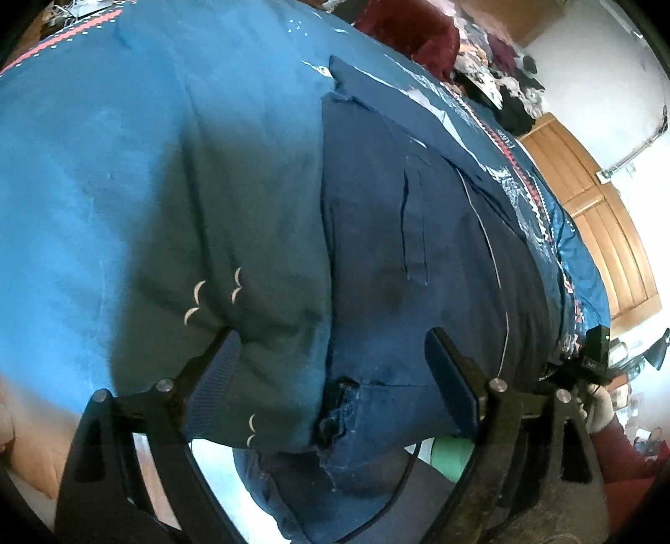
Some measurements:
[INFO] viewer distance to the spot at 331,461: 4 inches
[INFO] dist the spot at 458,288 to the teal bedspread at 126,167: 10 inches
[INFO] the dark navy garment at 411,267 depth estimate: 7 inches
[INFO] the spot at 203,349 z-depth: 4 inches
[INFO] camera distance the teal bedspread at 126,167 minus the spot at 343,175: -3 inches
